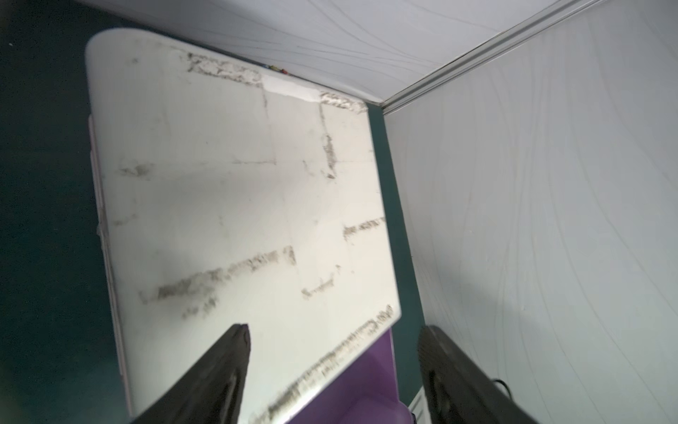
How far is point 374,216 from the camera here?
198 mm

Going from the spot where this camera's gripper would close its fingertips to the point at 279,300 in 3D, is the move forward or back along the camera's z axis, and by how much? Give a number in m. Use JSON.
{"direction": "forward", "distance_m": 0.037}

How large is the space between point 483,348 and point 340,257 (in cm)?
68.9

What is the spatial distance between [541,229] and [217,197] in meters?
0.65

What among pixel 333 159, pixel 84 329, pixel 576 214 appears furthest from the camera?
pixel 576 214

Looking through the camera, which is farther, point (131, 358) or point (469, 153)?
point (469, 153)

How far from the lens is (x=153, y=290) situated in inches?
3.73

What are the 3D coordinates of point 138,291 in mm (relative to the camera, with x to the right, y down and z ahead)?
(-77, 31, 93)

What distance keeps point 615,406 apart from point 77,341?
869mm

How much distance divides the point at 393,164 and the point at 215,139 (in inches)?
27.18

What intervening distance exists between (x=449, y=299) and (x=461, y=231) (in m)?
0.20

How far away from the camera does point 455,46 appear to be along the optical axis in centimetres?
51.7

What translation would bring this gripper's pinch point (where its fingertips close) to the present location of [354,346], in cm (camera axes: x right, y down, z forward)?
(1.3, 4.0, 7.0)

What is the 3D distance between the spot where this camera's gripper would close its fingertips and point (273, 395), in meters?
0.06

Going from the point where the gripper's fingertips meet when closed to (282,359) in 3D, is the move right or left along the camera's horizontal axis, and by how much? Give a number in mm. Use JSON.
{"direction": "left", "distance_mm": 29}

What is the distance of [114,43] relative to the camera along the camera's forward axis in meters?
0.10

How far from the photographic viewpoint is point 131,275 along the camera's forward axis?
93 mm

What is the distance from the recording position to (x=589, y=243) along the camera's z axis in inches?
18.42

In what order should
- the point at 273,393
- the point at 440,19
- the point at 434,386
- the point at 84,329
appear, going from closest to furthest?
1. the point at 434,386
2. the point at 273,393
3. the point at 84,329
4. the point at 440,19

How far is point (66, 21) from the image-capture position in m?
0.26

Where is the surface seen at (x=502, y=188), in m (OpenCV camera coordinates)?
(0.397, -0.043, 0.564)

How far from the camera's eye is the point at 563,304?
0.51 metres

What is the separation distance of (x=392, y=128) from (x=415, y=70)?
18.9 cm

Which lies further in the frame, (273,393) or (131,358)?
(273,393)

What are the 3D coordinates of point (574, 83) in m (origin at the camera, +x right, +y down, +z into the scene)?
(0.464, -0.227, 0.460)

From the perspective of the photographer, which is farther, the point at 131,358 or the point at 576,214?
the point at 576,214

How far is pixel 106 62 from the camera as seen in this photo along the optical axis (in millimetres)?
102
